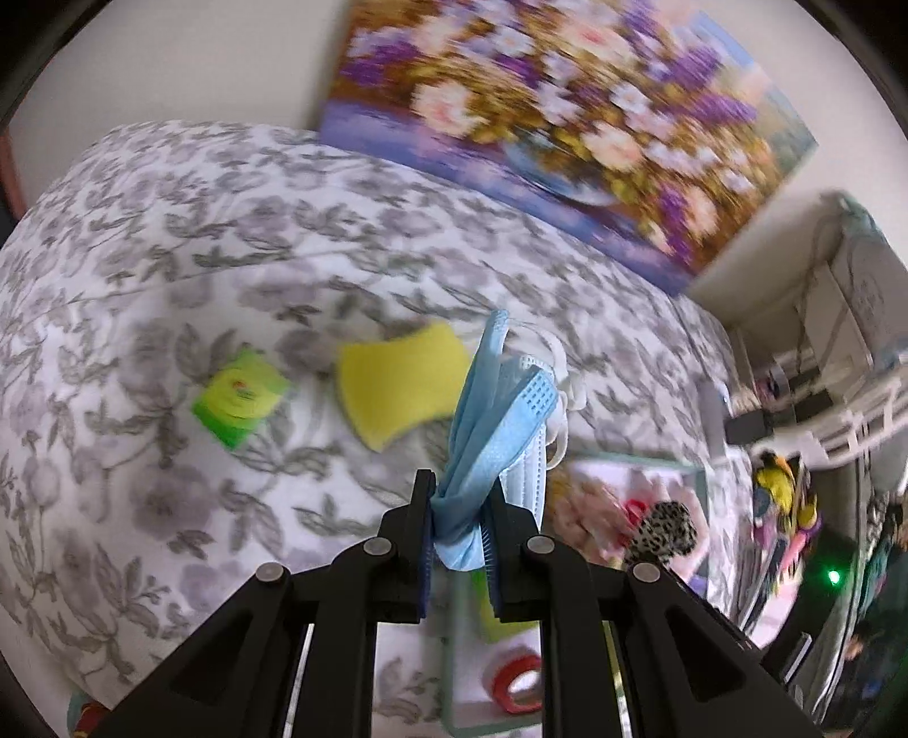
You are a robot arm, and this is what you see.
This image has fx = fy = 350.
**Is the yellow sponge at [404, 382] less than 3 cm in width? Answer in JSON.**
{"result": false}

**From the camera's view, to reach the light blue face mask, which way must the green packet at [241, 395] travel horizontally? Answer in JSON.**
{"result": "right"}

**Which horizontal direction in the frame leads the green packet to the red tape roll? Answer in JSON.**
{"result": "right"}

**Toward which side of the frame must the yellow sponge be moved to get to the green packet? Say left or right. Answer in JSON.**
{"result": "left"}

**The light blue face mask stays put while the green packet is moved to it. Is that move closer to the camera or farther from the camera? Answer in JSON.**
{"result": "closer"}

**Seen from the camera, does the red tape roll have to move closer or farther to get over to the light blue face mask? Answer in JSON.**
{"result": "closer"}

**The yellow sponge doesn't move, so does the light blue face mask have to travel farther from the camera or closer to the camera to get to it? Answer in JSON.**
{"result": "farther"}

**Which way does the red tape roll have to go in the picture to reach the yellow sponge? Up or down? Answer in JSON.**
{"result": "up"}

